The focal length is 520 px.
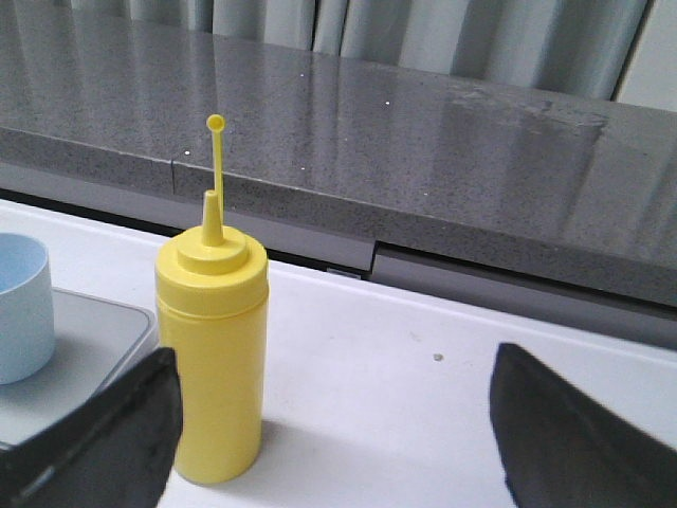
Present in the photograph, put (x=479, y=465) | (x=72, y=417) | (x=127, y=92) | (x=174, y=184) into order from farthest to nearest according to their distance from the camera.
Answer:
(x=127, y=92)
(x=174, y=184)
(x=479, y=465)
(x=72, y=417)

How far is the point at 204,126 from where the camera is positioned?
64.1cm

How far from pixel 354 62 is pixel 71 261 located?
27.09 inches

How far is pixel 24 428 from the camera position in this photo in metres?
0.323

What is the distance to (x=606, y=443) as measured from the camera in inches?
2.89

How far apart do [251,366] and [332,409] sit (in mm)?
131

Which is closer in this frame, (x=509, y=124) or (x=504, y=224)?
(x=504, y=224)

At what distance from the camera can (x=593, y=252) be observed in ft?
1.580

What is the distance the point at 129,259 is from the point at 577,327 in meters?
0.472

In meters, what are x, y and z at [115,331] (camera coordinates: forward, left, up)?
(0.404, 0.169, -0.069)

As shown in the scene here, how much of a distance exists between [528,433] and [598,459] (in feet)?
0.078

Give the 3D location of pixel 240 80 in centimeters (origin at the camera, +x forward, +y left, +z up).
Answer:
(82.7, 15.0, 25.4)

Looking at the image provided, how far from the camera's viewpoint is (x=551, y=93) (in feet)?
3.250

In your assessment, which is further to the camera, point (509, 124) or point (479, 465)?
point (509, 124)

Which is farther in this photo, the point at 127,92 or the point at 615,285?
the point at 127,92

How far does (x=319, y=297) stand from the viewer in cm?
53.1

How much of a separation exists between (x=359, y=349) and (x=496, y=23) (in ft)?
2.665

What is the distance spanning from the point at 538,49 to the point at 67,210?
0.855 m

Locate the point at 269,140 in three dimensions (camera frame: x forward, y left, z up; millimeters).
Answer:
(625, 79, 122)

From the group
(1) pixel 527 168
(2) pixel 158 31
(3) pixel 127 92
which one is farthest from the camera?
(2) pixel 158 31

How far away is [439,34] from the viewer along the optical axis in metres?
1.029

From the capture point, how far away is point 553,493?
86mm

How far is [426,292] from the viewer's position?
0.565 meters
